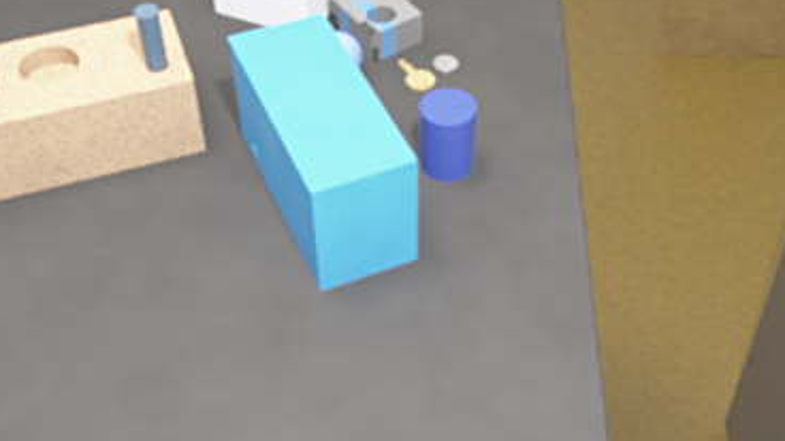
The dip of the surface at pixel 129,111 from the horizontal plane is 90°.
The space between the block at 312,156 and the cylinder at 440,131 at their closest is 40 mm.
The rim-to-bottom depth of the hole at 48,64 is 18 mm.
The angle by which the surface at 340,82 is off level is 0°.
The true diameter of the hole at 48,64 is 45 mm.
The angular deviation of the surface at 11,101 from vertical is 90°.
